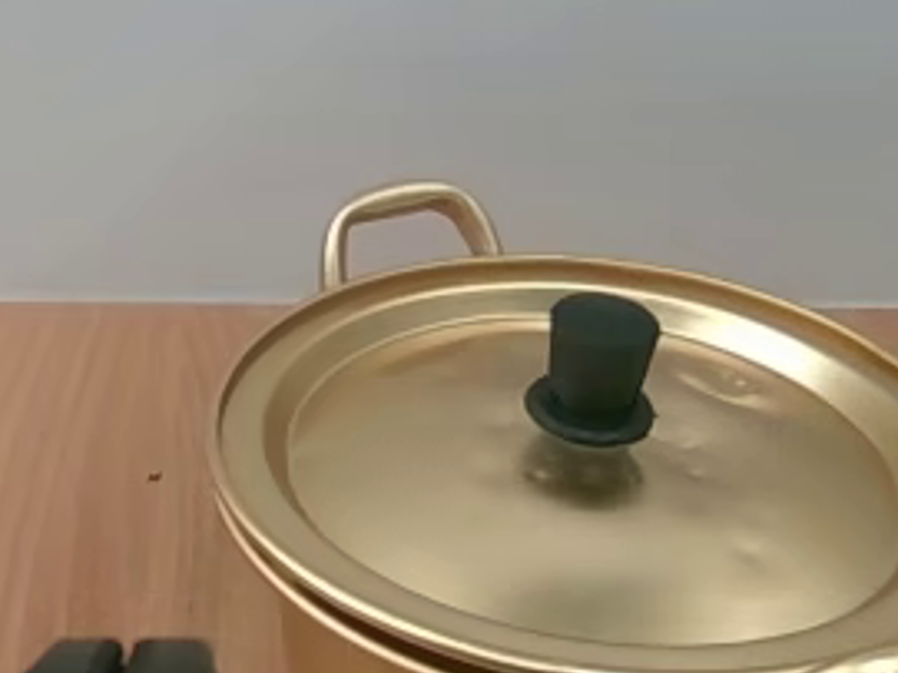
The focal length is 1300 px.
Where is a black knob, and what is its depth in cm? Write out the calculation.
Location: (594, 366)
Endpoints: (588, 446), (594, 294)
Apparent span = √((594 - 588)² + (446 - 294)²) = 152 px
Real span ≈ 3.3 cm
Depth = focal length × real span / apparent span = 1300 × 3.3 / 152 = 28.2 cm
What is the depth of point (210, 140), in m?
0.469
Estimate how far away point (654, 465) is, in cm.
27.2
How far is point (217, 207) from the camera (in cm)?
48.3
